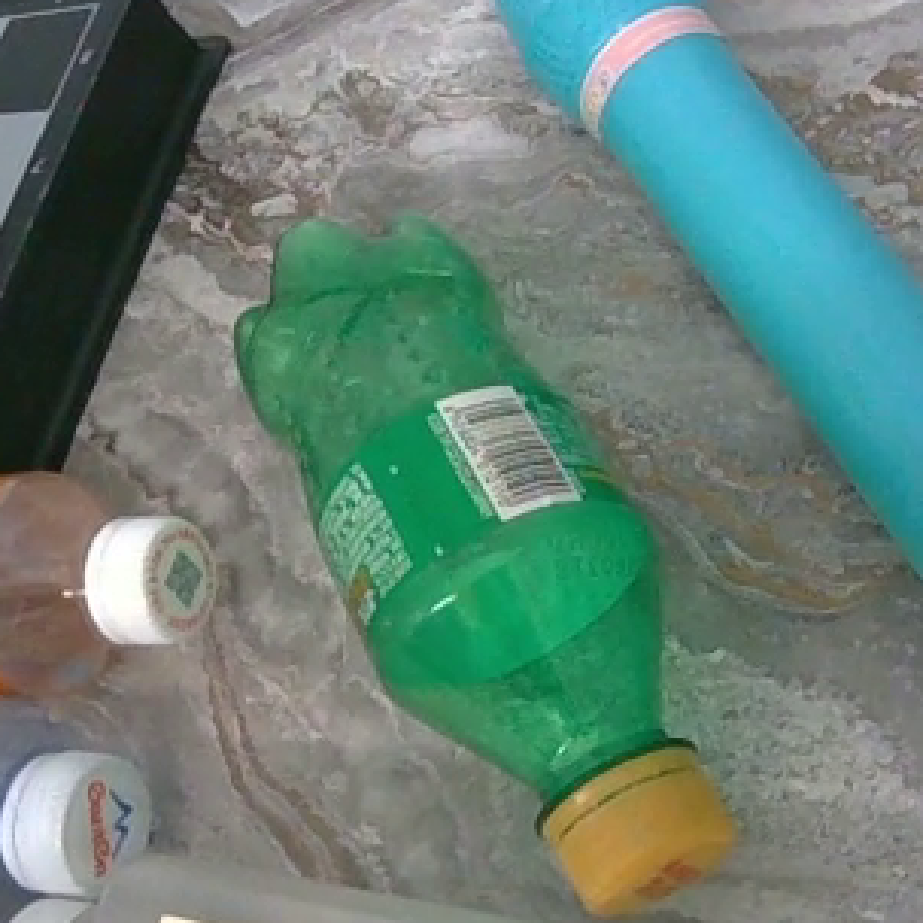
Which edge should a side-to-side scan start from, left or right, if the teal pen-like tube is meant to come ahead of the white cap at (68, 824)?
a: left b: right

b

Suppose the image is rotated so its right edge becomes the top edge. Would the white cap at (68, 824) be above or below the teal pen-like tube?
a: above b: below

b

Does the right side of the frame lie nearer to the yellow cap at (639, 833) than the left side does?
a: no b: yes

b

